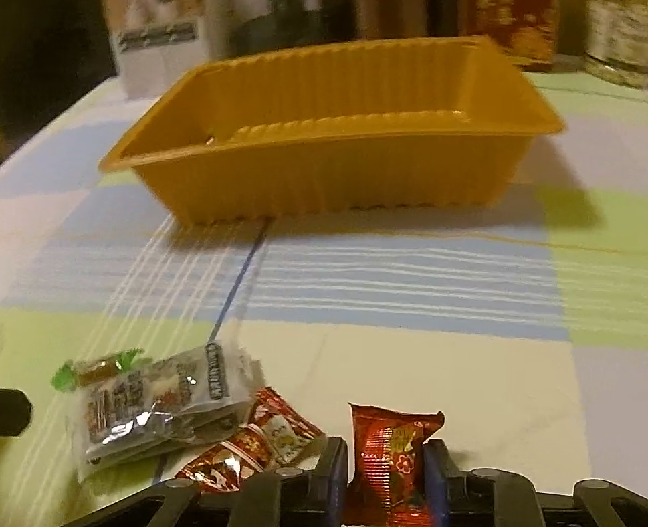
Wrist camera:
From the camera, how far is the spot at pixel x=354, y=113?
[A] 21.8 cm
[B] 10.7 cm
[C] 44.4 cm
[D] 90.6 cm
[C]
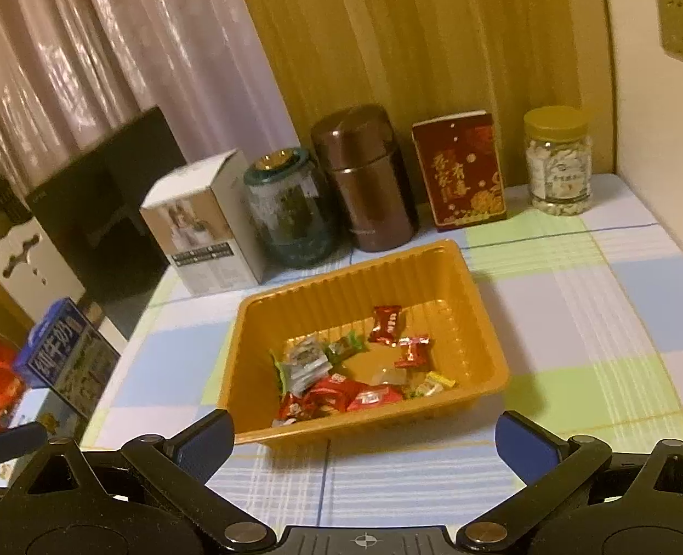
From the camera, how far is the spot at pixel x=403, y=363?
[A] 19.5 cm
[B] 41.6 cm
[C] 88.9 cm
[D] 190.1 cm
[B]
